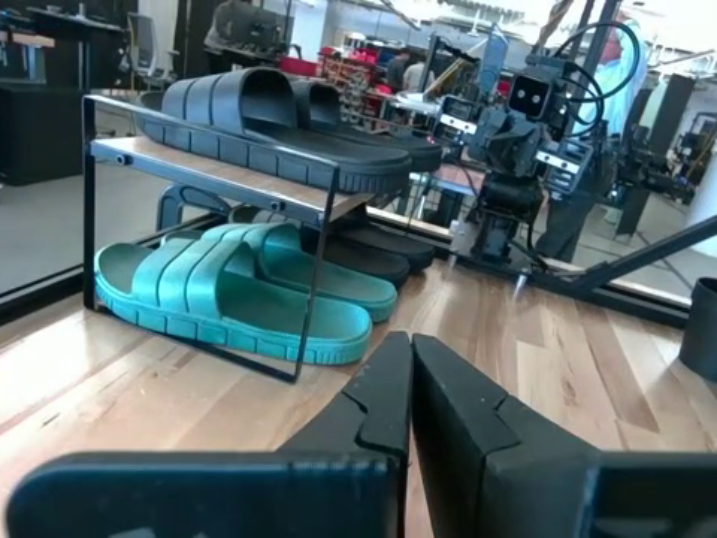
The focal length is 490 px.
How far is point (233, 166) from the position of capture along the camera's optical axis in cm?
39.9

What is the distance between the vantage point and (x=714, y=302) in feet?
1.750

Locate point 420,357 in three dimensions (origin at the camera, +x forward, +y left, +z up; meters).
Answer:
(0.090, -0.012, -0.017)

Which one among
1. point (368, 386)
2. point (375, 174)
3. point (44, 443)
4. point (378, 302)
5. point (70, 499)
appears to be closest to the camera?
point (70, 499)

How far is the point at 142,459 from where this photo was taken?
0.117 ft

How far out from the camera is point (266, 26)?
4111 millimetres

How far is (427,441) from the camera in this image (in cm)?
8.4

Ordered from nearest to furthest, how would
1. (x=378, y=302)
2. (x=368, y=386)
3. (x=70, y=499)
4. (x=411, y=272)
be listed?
(x=70, y=499) → (x=368, y=386) → (x=378, y=302) → (x=411, y=272)

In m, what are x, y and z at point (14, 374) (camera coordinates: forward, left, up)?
(0.333, 0.234, -0.072)

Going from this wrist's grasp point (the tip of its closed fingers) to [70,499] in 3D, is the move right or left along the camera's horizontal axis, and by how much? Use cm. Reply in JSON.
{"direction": "left", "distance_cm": 3.5}

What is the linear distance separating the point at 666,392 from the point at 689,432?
65 mm

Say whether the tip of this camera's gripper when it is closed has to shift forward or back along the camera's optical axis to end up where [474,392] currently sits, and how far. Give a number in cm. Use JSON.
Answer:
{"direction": "back", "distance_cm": 3.5}

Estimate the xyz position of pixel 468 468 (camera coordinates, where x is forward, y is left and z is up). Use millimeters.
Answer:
(64, -15, -27)

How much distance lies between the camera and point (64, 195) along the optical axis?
2.953 metres

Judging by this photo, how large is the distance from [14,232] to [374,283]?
8.235 ft

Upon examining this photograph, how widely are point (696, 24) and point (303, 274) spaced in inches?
157.96

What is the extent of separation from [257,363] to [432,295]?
0.270m

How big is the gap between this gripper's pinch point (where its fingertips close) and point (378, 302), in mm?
388

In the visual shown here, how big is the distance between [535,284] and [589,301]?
0.079 meters

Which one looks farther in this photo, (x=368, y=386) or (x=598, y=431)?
(x=598, y=431)

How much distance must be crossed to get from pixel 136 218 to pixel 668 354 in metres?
2.666

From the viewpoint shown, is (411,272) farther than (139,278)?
Yes

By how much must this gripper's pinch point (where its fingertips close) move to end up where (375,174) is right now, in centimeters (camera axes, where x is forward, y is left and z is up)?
(26.8, 0.0, 9.4)

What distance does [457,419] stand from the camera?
0.068 meters

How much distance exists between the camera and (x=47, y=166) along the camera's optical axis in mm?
3093

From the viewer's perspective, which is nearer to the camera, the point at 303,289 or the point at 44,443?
the point at 44,443

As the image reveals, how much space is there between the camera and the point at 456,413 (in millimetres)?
69
